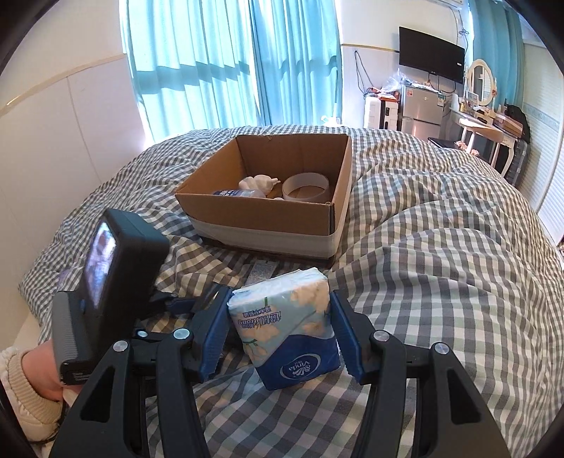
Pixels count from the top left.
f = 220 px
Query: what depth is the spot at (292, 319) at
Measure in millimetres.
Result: I'd say 104 mm.
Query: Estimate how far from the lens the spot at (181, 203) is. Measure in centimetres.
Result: Roughly 28.3 cm from the viewpoint.
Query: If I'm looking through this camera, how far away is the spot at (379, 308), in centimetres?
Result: Looks like 17.5 cm.
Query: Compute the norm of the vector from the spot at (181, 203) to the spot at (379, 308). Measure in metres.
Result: Roughly 0.278 m in a straight line.
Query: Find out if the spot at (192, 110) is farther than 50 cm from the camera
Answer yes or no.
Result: Yes.
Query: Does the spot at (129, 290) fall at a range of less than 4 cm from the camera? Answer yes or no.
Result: No.
